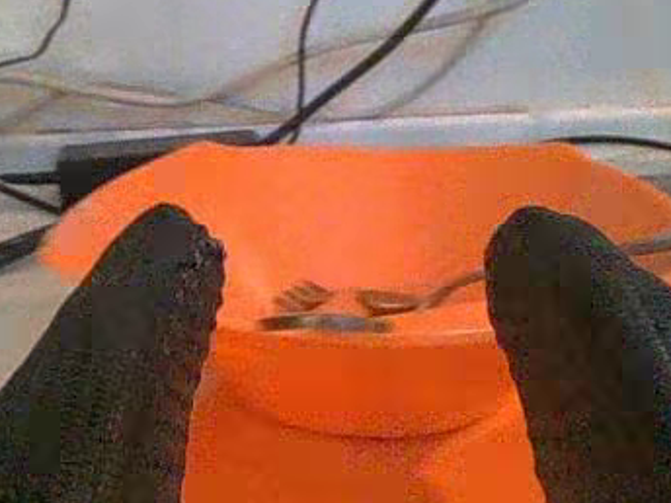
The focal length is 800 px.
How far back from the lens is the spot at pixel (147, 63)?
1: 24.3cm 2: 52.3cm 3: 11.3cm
2
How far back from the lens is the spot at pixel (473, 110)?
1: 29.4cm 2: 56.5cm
2
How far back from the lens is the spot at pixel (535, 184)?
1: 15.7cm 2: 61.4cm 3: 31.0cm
3
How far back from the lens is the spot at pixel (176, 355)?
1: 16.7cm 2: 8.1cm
2
